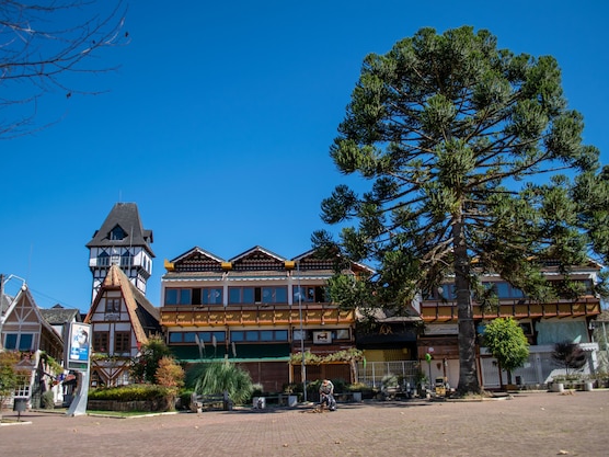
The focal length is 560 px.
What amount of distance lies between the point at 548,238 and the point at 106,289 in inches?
1225

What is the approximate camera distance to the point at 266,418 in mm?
20622

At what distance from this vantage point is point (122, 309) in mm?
42036

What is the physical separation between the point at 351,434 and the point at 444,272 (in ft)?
54.2

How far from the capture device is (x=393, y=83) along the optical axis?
28071 millimetres

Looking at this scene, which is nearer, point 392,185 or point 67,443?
point 67,443

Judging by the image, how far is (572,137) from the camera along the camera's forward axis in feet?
79.4

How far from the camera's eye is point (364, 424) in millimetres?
15495

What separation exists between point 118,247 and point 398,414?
202 feet

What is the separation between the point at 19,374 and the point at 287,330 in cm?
1981

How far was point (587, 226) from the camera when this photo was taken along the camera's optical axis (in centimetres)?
2521

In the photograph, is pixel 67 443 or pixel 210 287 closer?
pixel 67 443

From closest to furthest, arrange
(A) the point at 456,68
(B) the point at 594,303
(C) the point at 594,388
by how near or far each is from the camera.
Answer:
(A) the point at 456,68, (C) the point at 594,388, (B) the point at 594,303

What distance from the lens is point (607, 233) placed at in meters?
24.3

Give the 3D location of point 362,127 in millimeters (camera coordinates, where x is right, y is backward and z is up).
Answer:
(2820, -27693, 4940)

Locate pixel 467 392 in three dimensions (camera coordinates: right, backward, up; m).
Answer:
(7.07, -24.54, -7.14)

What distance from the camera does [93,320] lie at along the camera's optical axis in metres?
41.7

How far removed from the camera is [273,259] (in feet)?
139

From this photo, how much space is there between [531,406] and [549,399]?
4.65 m

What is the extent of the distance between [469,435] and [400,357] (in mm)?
30423

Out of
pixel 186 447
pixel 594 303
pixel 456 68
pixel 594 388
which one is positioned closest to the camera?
pixel 186 447

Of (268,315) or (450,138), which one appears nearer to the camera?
(450,138)

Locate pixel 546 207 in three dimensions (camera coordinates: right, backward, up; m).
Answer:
(9.99, -23.38, 0.86)
